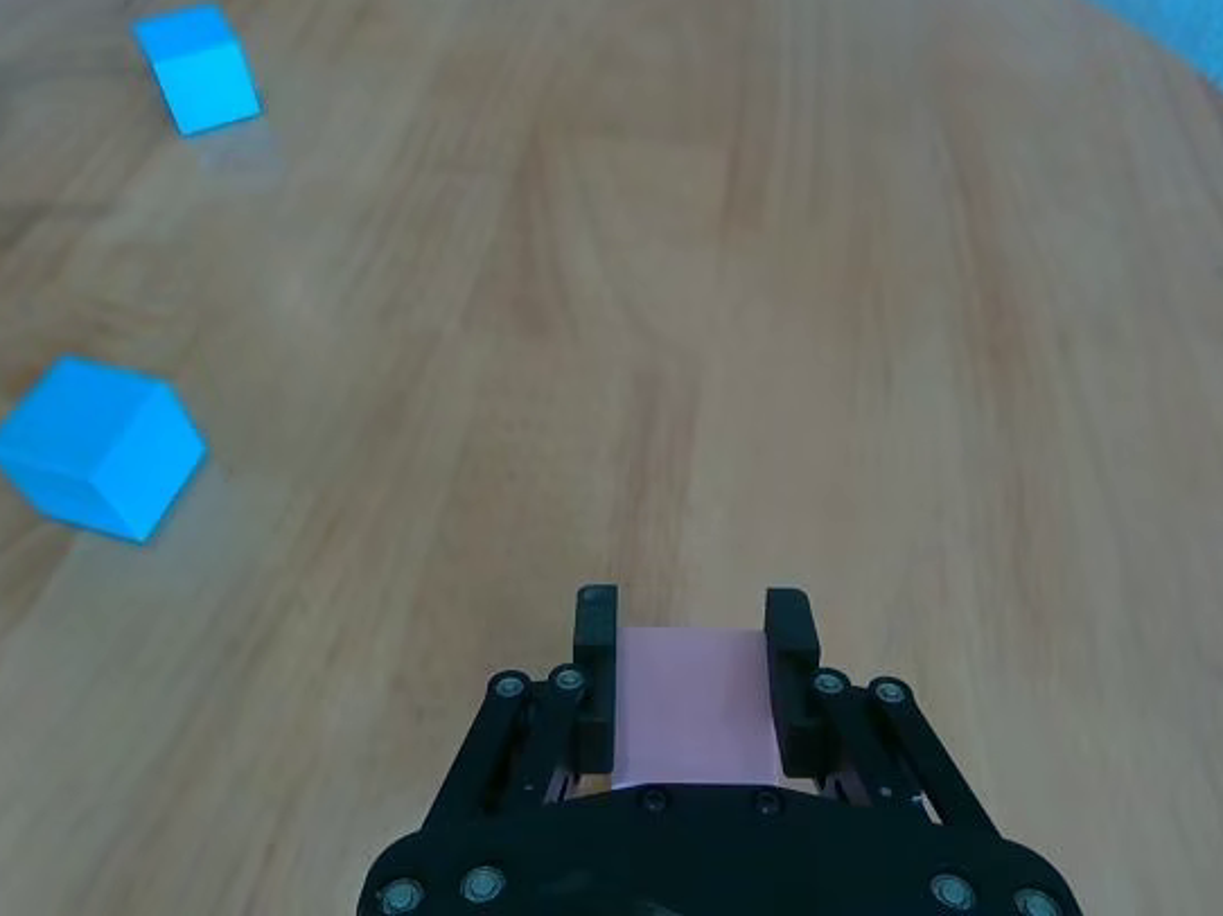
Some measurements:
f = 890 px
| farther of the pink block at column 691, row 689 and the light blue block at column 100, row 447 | The light blue block. |
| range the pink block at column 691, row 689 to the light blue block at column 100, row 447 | 148 mm. |
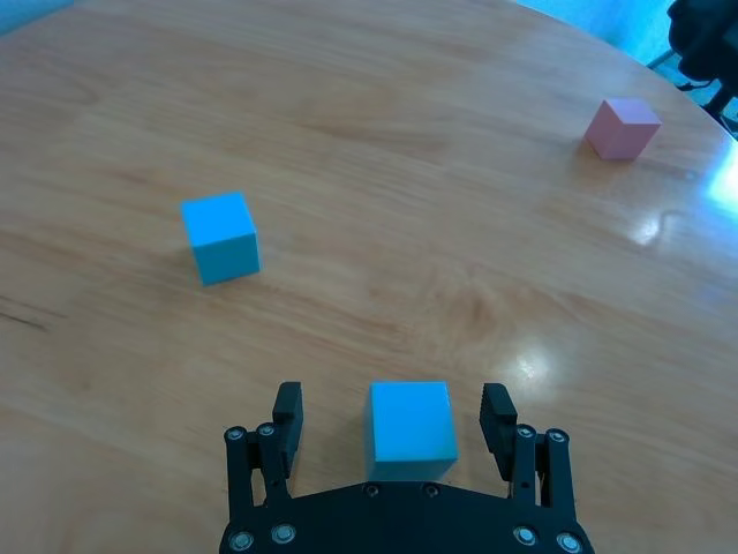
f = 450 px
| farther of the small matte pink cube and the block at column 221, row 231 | The small matte pink cube. |
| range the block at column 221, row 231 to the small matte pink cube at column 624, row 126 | 272 mm. |
